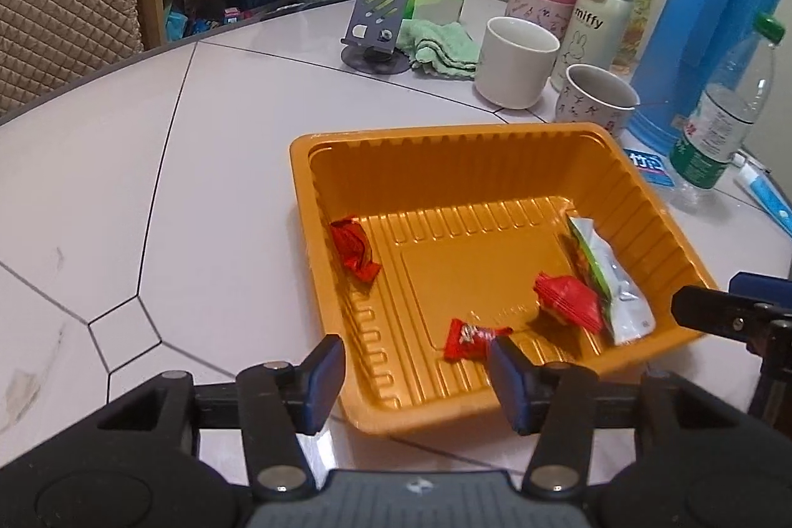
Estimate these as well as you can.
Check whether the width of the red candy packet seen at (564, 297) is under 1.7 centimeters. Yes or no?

No.

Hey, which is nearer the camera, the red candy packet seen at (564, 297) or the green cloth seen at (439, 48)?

The red candy packet is closest.

